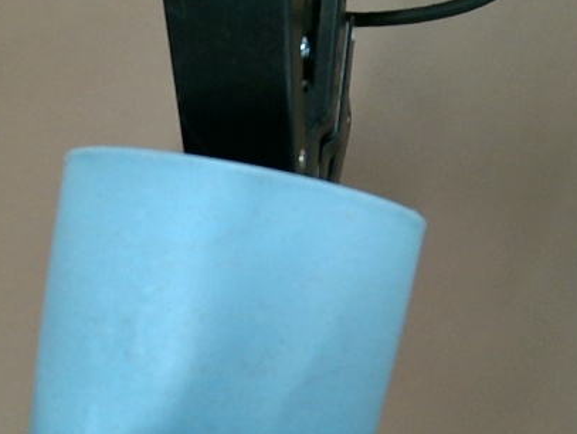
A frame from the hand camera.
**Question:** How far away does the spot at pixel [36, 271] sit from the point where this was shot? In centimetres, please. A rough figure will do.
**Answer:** Looks like 44 cm.

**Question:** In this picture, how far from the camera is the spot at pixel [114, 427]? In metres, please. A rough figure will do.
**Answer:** Close to 0.09 m.

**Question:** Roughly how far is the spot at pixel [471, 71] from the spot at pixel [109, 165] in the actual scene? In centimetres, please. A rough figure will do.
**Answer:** Just about 50 cm.

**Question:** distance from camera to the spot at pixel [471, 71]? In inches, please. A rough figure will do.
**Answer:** About 21 in from the camera.

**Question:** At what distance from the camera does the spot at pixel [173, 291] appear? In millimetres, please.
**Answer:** About 86 mm from the camera.

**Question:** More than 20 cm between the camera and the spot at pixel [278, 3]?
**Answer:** no

